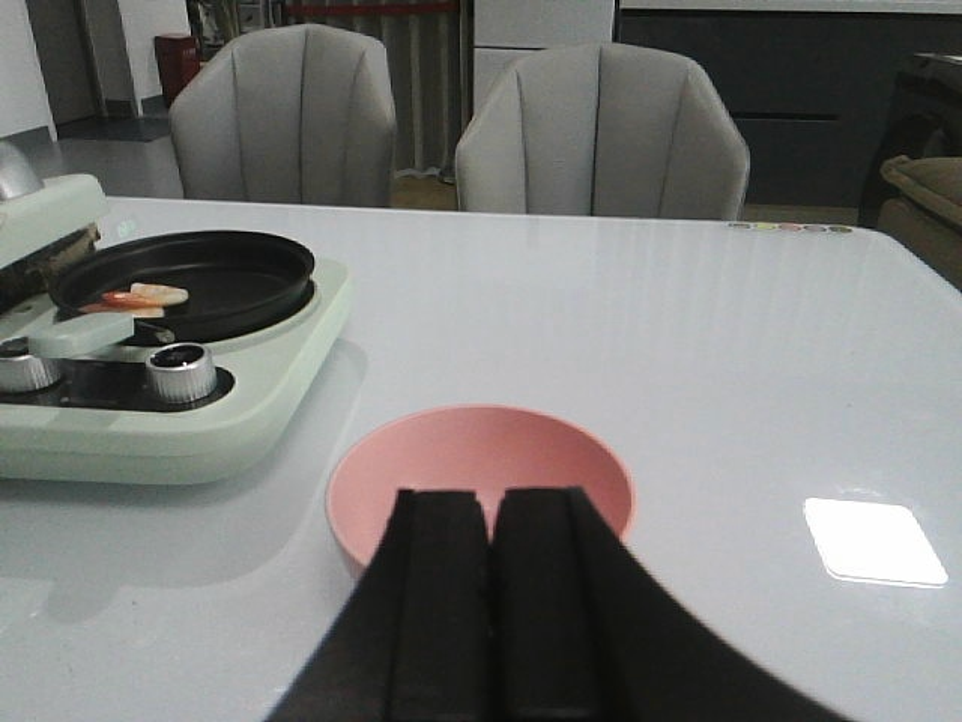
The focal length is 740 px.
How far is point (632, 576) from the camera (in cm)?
8.7
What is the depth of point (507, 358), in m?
0.568
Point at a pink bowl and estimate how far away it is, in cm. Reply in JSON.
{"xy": [486, 450], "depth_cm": 38.6}
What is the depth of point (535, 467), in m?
0.369
